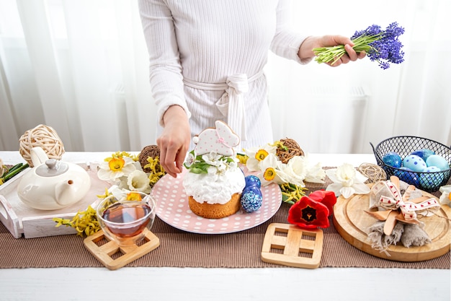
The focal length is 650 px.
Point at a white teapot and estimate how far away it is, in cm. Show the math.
Location: (52, 182)
Edge pixels: (19, 182), (90, 184)
Size in pixels = sqrt((90 - 19)^2 + (184 - 182)^2) = 71 px
True size: about 15.2 cm
Depth = focal length * true size / size in pixels = 650 * 15.2 / 71 = 139.2 cm
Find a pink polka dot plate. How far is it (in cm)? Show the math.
Location: (196, 224)
Edge pixels: (157, 205), (274, 214)
Size in pixels = sqrt((274 - 157)^2 + (214 - 205)^2) = 117 px
True size: about 25.8 cm
Depth = focal length * true size / size in pixels = 650 * 25.8 / 117 = 143.3 cm
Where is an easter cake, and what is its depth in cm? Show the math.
Location: (214, 173)
Edge pixels: (212, 218), (216, 121)
Size in pixels = sqrt((216 - 212)^2 + (218 - 121)^2) = 97 px
True size: about 20.8 cm
Depth = focal length * true size / size in pixels = 650 * 20.8 / 97 = 139.4 cm
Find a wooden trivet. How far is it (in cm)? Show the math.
Location: (117, 251)
Edge pixels: (88, 250), (159, 245)
Size in pixels = sqrt((159 - 88)^2 + (250 - 245)^2) = 71 px
True size: about 14.6 cm
Depth = focal length * true size / size in pixels = 650 * 14.6 / 71 = 133.7 cm
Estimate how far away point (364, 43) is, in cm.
154.5
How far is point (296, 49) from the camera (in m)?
1.760
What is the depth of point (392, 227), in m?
1.307
